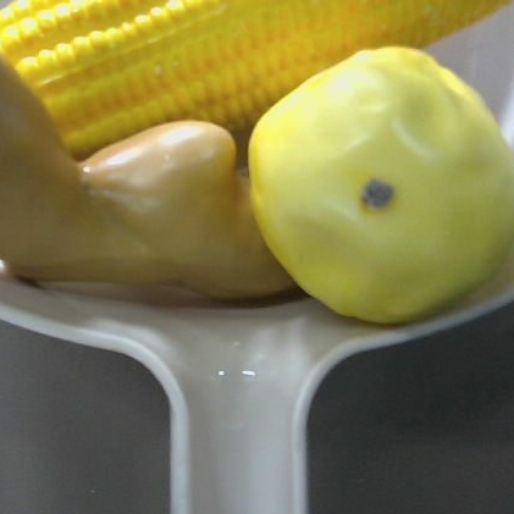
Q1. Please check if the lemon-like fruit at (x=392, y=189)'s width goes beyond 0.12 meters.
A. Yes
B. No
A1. B. No

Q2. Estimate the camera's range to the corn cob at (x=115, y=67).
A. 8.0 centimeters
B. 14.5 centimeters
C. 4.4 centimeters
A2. B. 14.5 centimeters

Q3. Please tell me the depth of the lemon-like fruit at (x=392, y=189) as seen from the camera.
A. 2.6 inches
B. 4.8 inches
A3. B. 4.8 inches

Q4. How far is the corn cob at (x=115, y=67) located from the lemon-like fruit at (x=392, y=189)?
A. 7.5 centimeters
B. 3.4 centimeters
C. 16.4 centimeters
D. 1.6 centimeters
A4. A. 7.5 centimeters

